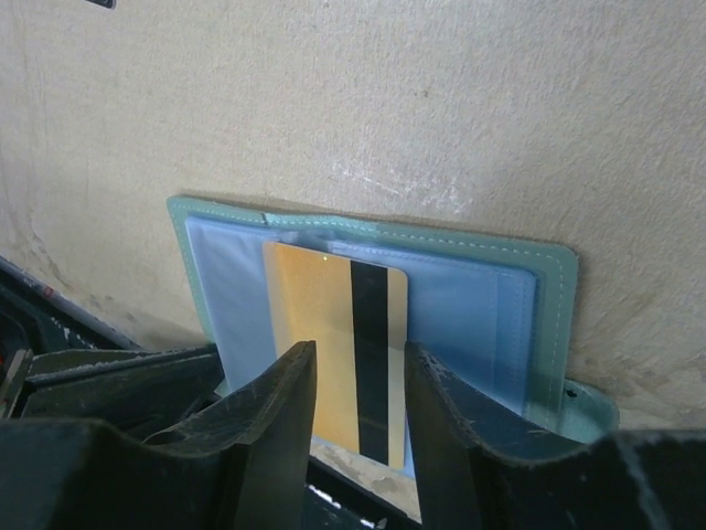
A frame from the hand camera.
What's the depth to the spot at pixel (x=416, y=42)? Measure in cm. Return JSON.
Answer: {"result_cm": 12.3}
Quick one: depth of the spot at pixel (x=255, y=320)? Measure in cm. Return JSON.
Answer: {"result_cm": 19.1}
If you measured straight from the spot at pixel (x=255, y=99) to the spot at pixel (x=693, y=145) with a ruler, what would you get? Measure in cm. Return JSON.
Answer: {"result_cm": 12.4}
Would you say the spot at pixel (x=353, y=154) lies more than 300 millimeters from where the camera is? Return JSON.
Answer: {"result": false}
